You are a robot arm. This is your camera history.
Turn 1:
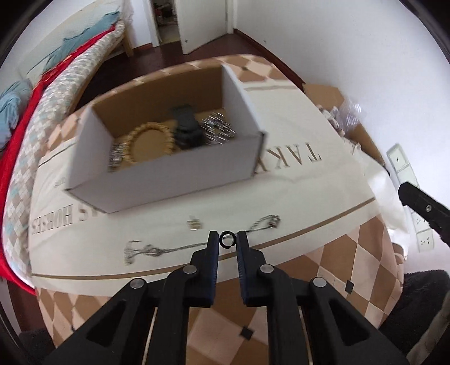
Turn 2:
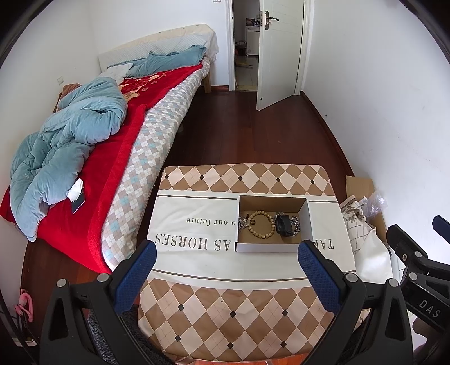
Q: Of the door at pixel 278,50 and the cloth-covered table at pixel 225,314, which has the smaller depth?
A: cloth-covered table
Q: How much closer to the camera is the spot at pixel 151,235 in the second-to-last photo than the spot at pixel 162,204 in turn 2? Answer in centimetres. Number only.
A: 33.0
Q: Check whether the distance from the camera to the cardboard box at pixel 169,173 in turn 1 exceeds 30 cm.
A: No.
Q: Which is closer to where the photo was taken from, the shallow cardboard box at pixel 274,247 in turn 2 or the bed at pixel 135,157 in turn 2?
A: shallow cardboard box
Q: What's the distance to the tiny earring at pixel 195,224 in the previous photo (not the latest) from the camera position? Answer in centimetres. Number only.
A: 16.5
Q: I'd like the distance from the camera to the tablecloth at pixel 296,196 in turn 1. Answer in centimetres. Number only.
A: 17.5
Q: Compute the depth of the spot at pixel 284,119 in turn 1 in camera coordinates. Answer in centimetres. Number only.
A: 21.9
